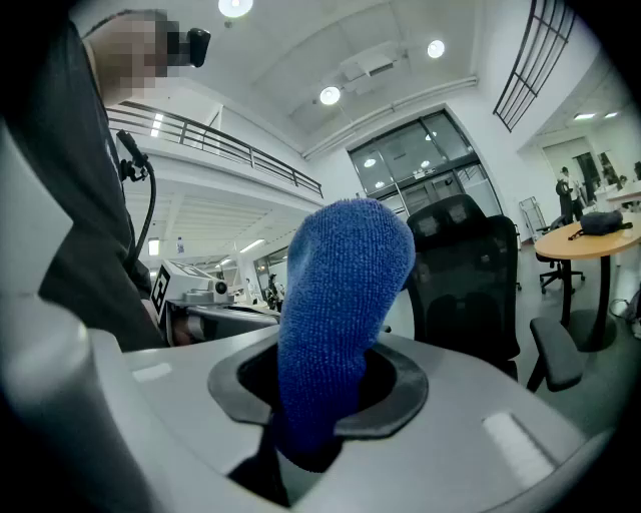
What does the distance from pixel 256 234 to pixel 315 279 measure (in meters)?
4.349

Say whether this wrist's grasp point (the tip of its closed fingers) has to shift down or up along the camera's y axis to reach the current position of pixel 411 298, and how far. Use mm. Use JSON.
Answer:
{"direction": "down", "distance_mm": 174}

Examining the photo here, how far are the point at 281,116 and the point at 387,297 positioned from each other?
16.664 feet

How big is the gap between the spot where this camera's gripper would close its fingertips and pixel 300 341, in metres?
0.049

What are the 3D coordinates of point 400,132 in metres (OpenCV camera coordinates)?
(2.401, -3.548, 3.578)

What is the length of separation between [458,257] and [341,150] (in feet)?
16.038

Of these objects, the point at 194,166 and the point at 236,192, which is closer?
the point at 194,166

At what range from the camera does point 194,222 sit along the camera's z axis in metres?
2.468

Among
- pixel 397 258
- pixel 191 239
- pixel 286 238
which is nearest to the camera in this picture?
pixel 397 258

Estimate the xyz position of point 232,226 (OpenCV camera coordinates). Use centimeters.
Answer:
(-212.4, -56.8, 335.9)

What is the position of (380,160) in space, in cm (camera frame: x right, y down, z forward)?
(177.8, -267.2, 397.1)

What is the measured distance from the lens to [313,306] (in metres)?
0.059

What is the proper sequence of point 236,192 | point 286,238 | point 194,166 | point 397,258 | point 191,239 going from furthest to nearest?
point 286,238 → point 191,239 → point 236,192 → point 194,166 → point 397,258

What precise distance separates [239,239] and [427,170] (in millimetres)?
5529

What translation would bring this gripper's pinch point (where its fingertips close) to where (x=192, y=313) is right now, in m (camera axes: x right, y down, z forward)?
(-0.131, 0.015, 0.022)

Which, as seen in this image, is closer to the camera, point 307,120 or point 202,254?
point 202,254

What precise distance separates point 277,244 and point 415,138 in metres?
5.896

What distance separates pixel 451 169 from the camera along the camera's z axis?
300.1 centimetres

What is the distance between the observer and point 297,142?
4.064 metres

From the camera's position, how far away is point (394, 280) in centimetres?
6.3

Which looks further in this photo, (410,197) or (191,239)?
(410,197)

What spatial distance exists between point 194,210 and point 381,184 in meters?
4.525

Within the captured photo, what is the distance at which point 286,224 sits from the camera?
14.581 feet

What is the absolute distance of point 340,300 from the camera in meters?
0.059

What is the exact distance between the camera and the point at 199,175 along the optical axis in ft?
4.584

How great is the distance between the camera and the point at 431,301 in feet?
1.842

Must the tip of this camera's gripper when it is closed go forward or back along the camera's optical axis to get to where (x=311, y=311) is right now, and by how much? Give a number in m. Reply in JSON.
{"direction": "back", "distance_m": 0.047}
